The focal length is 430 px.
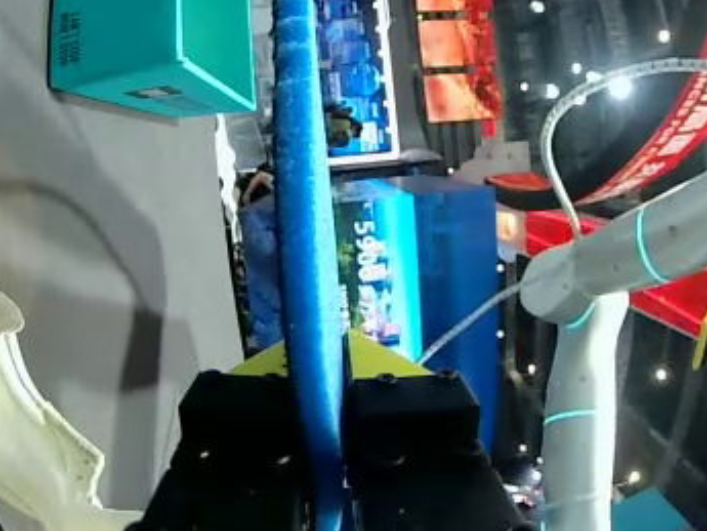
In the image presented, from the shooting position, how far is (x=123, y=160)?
0.476 metres

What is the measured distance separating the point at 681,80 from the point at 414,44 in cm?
423.9

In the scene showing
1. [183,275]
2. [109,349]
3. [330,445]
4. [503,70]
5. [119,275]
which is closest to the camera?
[330,445]

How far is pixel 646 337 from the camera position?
16.083 feet

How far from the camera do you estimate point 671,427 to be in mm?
4359

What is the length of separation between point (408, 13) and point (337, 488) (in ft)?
23.942

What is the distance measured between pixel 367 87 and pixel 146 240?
6.404 metres

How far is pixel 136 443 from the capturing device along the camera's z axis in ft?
1.458

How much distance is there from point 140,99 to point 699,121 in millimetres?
5346

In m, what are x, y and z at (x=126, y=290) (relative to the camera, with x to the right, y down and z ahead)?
(-0.270, 0.040, 0.472)

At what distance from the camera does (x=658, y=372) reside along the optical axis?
466.3 cm

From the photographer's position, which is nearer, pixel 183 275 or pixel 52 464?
pixel 52 464

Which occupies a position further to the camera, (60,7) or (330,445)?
(60,7)

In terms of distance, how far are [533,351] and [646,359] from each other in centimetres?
232.9

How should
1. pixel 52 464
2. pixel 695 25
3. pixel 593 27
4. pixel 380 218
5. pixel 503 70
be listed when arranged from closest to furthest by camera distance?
1. pixel 52 464
2. pixel 380 218
3. pixel 695 25
4. pixel 593 27
5. pixel 503 70

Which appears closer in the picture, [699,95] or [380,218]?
[380,218]

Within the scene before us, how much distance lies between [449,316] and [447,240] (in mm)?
452

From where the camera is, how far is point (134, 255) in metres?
0.500

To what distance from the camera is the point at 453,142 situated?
6930 mm

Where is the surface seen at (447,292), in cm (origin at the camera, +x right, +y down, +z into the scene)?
(52.4, 16.0, 240.5)

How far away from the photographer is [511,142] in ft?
22.584

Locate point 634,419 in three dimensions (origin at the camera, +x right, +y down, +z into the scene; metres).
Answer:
(3.979, 2.468, 5.075)

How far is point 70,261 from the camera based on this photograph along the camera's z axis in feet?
1.176
